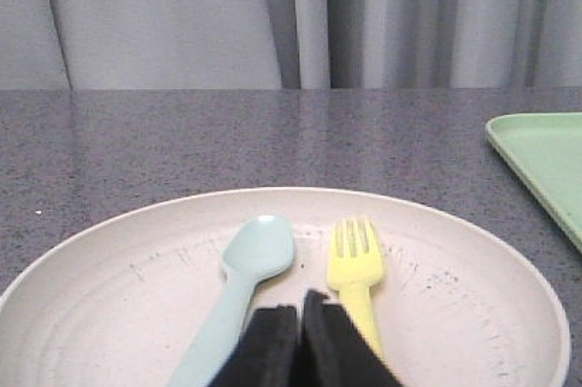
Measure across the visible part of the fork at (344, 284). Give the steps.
True size: about 2.2 cm
Edge pixels: (327, 284), (375, 286)
Size in the image = sqrt((375 - 327)^2 + (286 - 284)^2) = 48 px
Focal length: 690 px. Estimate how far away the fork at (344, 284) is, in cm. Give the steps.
Depth = focal length * true size / size in the image = 690 * 2.2 / 48 = 31.6 cm
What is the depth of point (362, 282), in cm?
29.4
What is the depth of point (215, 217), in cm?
34.0
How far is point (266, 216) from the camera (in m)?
0.343
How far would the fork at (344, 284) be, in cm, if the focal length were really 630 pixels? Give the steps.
Depth = focal length * true size / size in the image = 630 * 2.2 / 48 = 28.9 cm
